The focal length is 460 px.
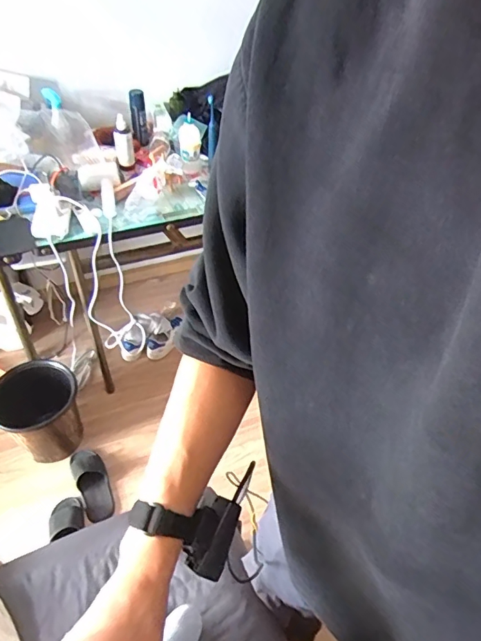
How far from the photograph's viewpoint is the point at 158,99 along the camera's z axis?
1.609 meters

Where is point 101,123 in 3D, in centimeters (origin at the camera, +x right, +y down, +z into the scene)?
(-47.5, -67.4, 156.7)

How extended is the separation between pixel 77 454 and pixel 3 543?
32.2 centimetres

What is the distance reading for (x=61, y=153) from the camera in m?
1.450

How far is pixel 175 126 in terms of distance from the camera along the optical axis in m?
1.591

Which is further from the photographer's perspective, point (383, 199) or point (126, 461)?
point (126, 461)

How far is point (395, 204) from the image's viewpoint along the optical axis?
0.783ft

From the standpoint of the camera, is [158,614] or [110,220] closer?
[158,614]

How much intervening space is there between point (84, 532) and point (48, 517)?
18.83 inches

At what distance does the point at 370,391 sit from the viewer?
315 mm

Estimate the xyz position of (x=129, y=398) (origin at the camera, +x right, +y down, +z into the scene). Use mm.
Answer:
(-438, 307, 1803)

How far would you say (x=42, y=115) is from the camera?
4.729 ft

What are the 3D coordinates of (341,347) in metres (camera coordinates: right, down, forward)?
(0.070, 0.018, 0.316)

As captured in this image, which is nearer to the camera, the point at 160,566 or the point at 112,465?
the point at 160,566

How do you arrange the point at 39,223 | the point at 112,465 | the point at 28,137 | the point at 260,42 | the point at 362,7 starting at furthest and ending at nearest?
the point at 112,465
the point at 28,137
the point at 39,223
the point at 260,42
the point at 362,7

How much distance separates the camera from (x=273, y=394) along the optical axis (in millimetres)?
386

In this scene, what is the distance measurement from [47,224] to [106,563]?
0.861 m

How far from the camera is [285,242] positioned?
304 millimetres

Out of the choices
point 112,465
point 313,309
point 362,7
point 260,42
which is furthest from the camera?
point 112,465

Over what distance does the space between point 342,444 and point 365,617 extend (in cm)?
20.0

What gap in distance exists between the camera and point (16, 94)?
1409 millimetres

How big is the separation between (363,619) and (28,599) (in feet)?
2.575

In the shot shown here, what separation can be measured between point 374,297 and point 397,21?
0.142 metres
